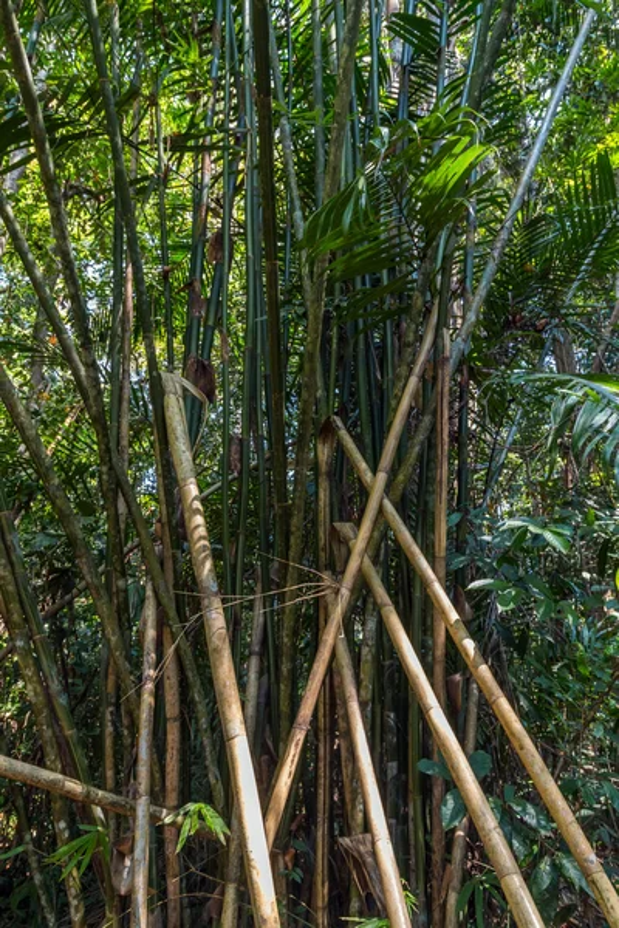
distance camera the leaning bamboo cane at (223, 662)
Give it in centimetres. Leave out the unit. 398.3
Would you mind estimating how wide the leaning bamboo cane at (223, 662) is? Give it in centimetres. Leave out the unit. 6.8
